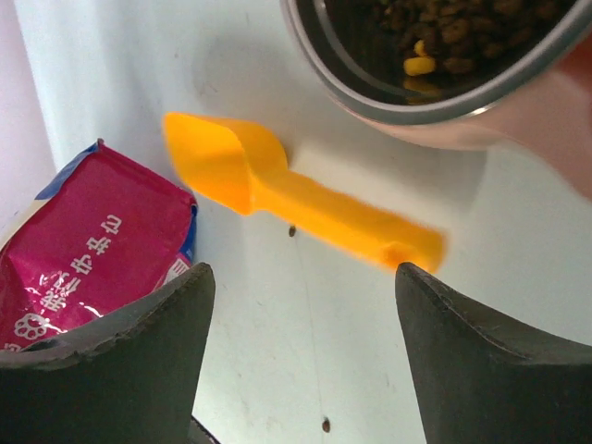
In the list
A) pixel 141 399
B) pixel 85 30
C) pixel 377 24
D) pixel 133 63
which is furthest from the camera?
pixel 85 30

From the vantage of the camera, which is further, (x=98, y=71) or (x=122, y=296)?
(x=98, y=71)

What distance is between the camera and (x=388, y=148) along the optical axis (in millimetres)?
214

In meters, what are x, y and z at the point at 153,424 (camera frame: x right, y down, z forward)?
(-0.033, 0.047, 0.092)

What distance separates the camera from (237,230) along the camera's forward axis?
34.4cm

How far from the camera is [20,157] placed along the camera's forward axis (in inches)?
29.82

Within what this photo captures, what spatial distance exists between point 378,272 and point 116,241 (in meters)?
0.23

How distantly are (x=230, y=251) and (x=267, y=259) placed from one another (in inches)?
2.06

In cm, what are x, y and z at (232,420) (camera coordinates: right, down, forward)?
(-7.3, 22.8, 45.7)

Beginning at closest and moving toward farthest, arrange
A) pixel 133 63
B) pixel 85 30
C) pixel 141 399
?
1. pixel 141 399
2. pixel 133 63
3. pixel 85 30

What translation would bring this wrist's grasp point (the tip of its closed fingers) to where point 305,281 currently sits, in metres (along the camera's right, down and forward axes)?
(0.005, 0.026, 0.145)

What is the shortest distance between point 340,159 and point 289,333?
0.520 feet

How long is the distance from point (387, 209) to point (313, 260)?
0.08 metres

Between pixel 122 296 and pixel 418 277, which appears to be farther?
pixel 122 296

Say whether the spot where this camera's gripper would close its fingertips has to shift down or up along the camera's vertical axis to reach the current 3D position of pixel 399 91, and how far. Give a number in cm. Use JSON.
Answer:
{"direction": "up", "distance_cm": 7.0}

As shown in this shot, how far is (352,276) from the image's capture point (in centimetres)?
25.8

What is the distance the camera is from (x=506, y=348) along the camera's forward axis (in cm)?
7.0

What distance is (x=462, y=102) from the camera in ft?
0.42

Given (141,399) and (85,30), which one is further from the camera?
(85,30)

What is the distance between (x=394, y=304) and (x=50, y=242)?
0.891ft

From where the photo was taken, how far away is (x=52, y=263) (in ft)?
1.05

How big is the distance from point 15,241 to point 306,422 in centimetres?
27.9

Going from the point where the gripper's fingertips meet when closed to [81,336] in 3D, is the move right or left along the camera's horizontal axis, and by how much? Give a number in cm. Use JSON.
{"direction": "left", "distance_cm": 4.7}

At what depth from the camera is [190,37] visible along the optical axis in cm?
32.3

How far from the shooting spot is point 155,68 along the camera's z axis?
14.82 inches

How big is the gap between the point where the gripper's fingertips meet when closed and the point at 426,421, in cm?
6.4

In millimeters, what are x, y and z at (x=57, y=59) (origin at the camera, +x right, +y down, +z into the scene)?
(-346, -236, 580)
